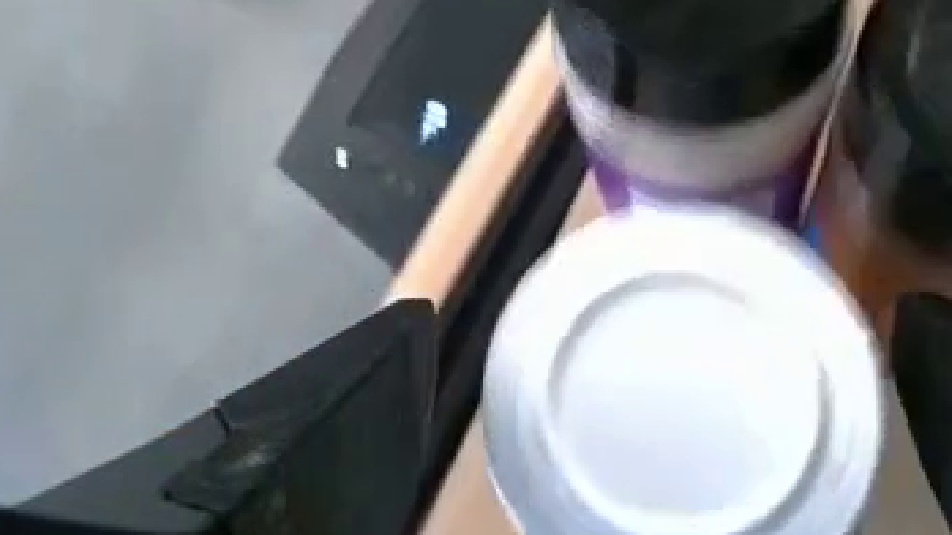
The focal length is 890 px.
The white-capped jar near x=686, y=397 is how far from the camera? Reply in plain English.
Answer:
Roughly 8.5 cm from the viewpoint.
